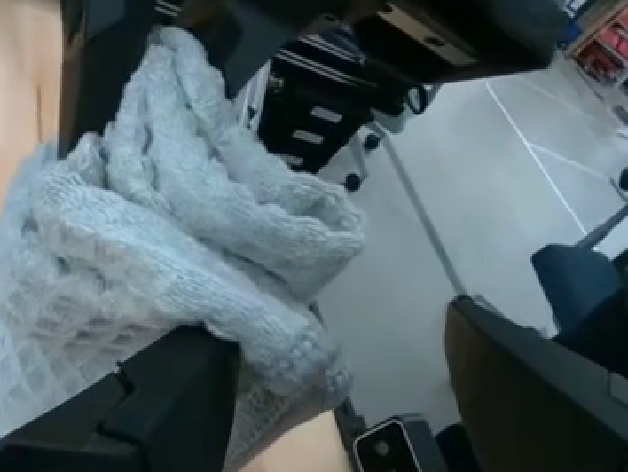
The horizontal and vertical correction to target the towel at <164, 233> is 3.2 cm left and 2.1 cm up.
